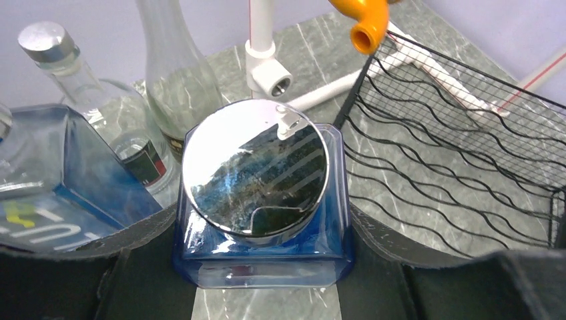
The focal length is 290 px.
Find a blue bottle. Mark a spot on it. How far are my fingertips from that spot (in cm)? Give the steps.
Where the fingertips would meet: pixel (270, 195), depth ≈ 14.9 cm
Blue bottle: pixel (264, 238), depth ≈ 8.1 cm
Forward = object depth − fingertip depth = 8.1 − 14.9 = -6.8 cm
Right of the fingertips ≈ 0.1 cm
Down from the fingertips ≈ 0.4 cm
Total distance = √(forward² + right² + down²) = √((-6.8)² + 0.1² + 0.4²) = 6.8 cm
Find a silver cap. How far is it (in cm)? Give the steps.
Location: (46, 41)
Edge pixels: (32, 24), (59, 60)
Size in the image = √((59 − 32)² + (60 − 24)²) = 45 px
Actual size ≈ 3.3 cm
Distance from the camera = focal length × actual size ÷ size in the image = 290 × 3.3 ÷ 45 = 21.3 cm
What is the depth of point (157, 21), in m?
0.228
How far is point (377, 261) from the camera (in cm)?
7.3
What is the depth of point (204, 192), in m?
0.085
